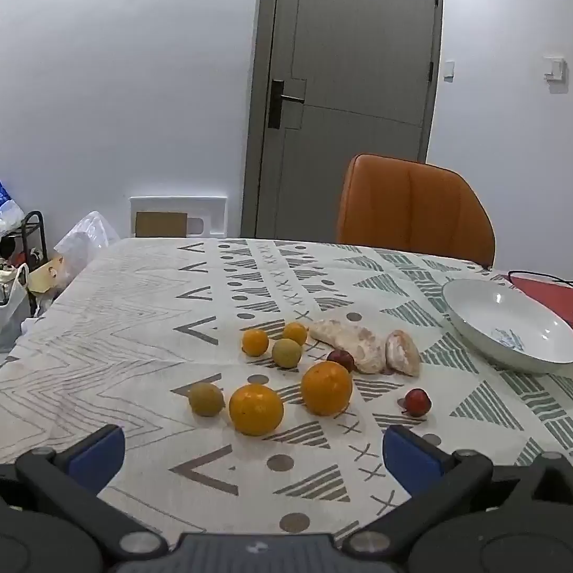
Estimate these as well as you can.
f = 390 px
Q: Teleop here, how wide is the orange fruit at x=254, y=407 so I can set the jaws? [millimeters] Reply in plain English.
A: Somewhere near 39 mm.
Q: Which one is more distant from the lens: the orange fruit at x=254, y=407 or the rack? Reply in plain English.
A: The rack is the more distant one.
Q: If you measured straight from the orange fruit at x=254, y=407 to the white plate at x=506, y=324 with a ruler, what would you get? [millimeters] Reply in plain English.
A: Looks like 402 mm.
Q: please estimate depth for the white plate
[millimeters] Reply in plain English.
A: About 462 mm from the camera.
